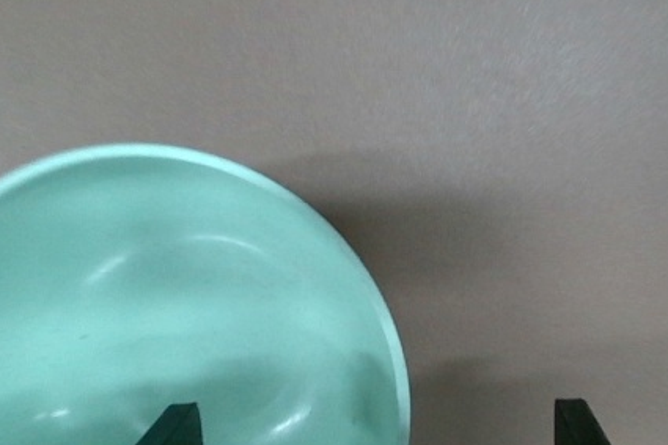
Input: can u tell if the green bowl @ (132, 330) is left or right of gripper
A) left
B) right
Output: A) left
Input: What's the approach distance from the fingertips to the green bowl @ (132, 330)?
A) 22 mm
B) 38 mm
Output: B) 38 mm
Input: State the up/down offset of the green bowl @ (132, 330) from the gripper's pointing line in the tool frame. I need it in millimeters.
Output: Up by 10 mm.
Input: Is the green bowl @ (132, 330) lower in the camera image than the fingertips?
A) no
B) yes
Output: A) no
